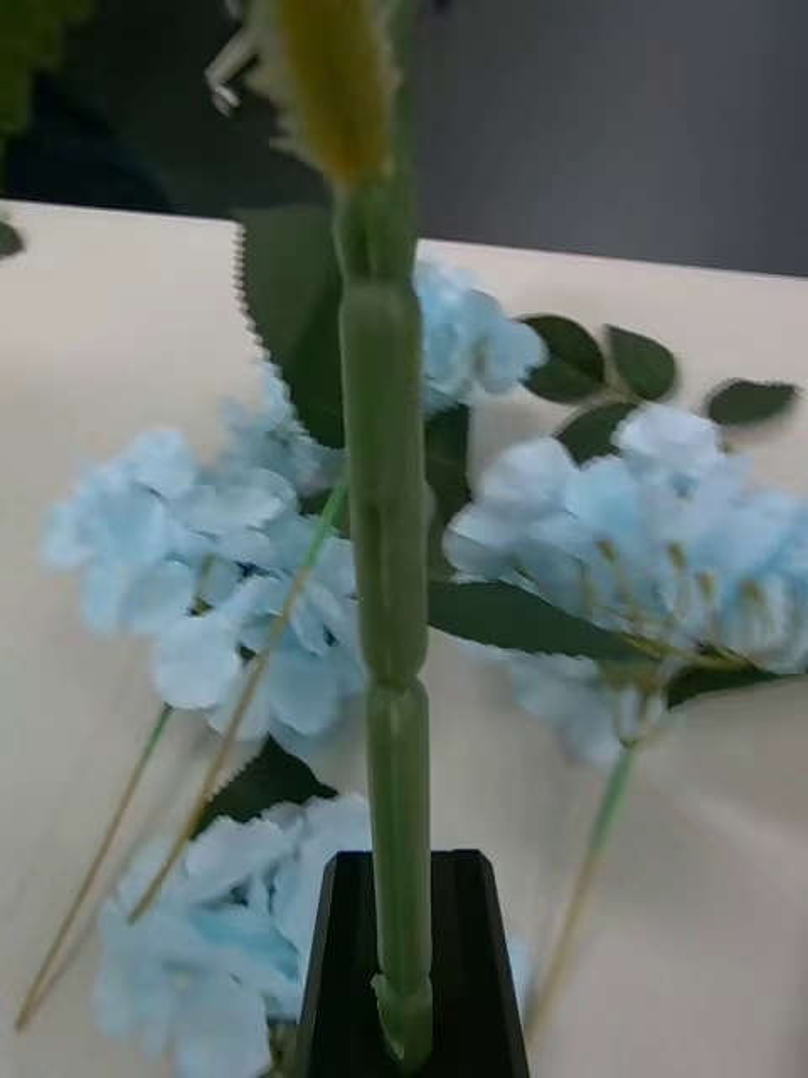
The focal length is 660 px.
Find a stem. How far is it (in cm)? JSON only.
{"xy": [613, 799], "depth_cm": 27.9}
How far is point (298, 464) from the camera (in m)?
0.35
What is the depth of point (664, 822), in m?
0.27
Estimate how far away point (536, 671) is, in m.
0.31
